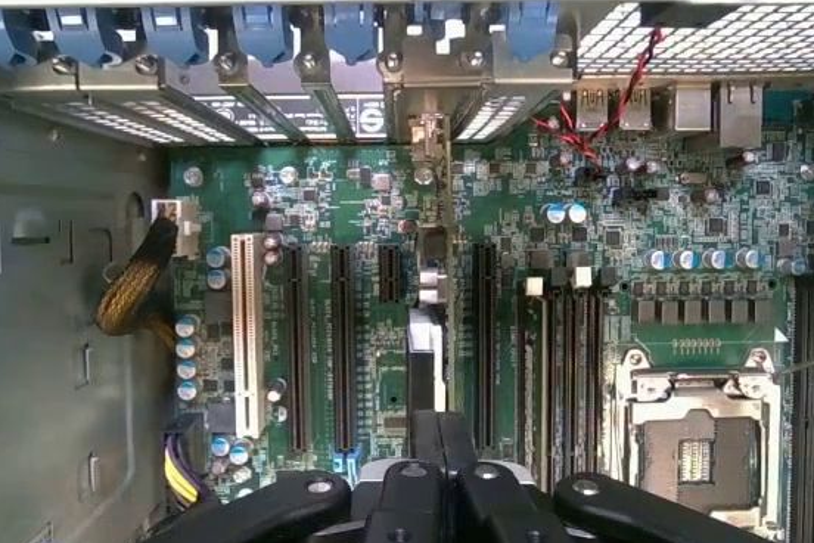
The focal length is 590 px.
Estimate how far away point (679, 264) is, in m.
0.249
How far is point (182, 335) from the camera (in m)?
0.245
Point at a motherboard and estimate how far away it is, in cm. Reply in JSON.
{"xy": [603, 309], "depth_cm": 25.4}
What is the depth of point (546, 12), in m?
0.126
